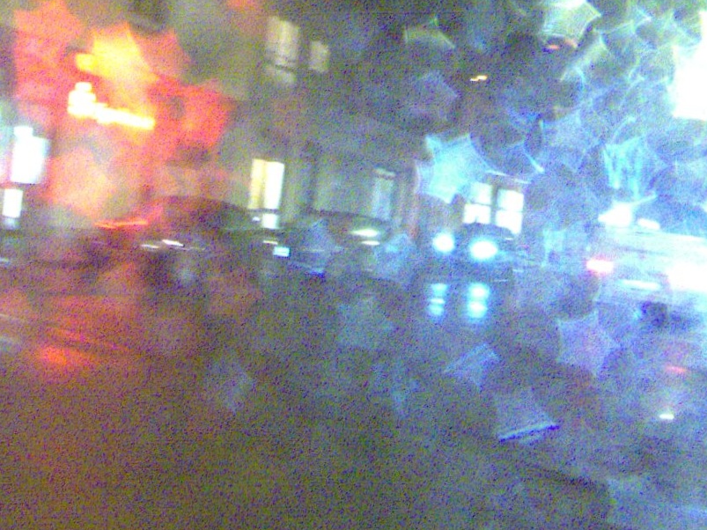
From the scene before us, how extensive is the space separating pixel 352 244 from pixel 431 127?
1661cm

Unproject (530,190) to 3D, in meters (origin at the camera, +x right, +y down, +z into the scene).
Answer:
(10.66, -4.48, 55.03)

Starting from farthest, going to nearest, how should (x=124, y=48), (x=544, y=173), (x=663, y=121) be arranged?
1. (x=544, y=173)
2. (x=663, y=121)
3. (x=124, y=48)

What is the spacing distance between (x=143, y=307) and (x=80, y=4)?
5174mm

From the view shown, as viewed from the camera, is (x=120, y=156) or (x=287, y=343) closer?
(x=287, y=343)

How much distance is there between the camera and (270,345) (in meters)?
9.16

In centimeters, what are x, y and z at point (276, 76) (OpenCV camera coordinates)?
(-207, -489, 2313)

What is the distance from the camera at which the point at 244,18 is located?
1748 centimetres

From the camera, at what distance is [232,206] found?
71.3ft

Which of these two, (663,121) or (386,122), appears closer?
(386,122)

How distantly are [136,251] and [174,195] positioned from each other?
7996 millimetres

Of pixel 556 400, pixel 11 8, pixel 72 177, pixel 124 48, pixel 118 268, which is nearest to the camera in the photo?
pixel 556 400

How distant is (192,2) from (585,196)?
43158 mm

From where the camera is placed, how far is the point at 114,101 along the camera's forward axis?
17.7m

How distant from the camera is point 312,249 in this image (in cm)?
1817

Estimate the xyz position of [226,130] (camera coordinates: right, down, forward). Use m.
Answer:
(-3.21, -3.27, 21.68)

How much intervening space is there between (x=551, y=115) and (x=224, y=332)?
47.8 metres

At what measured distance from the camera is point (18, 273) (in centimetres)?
1183

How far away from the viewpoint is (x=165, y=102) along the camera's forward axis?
20.0 meters

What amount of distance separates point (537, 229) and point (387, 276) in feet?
117

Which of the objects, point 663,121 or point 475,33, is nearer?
point 475,33

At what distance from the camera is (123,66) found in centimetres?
1442

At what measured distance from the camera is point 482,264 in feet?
93.2
